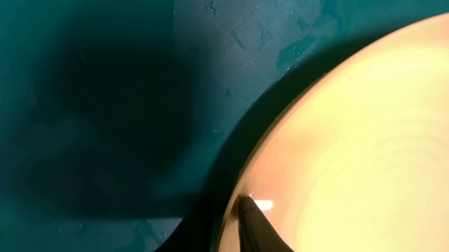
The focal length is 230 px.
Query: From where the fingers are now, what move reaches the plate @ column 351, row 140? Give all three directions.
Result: right by 5.6 cm, up by 2.2 cm and forward by 1.7 cm
